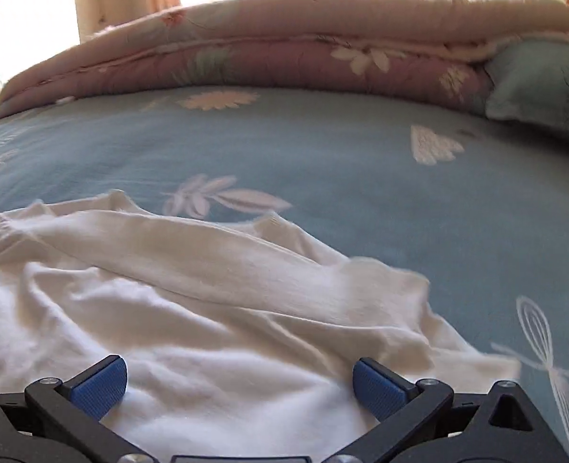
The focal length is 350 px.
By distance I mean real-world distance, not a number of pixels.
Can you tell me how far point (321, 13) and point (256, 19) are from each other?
138 mm

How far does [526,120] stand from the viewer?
440 millimetres

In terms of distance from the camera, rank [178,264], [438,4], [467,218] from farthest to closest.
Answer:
1. [438,4]
2. [467,218]
3. [178,264]

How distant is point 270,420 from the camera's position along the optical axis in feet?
0.398

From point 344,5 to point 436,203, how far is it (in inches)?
20.63

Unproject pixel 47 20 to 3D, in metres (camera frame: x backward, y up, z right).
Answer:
(-1.551, 1.390, -1.379)

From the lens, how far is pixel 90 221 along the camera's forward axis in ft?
0.797

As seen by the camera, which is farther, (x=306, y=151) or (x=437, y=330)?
(x=306, y=151)

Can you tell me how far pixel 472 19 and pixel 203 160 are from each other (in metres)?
0.585

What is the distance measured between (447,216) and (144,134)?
412mm

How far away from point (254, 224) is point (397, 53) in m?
0.558

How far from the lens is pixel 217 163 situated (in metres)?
0.368

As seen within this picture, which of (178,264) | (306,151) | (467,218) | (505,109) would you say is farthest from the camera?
(505,109)

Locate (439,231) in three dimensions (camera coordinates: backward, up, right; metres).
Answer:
(-0.259, 0.003, 0.121)

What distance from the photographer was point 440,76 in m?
0.576

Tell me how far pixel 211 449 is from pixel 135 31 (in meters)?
0.949

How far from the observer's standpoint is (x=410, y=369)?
0.142 m

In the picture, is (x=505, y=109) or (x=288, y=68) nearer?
(x=505, y=109)

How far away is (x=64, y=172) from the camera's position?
1.282 feet

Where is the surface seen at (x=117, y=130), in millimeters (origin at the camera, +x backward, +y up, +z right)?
(-509, 169, -260)

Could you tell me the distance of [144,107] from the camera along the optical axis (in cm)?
63.1

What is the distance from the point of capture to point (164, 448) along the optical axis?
0.357 feet

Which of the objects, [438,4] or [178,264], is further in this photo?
[438,4]
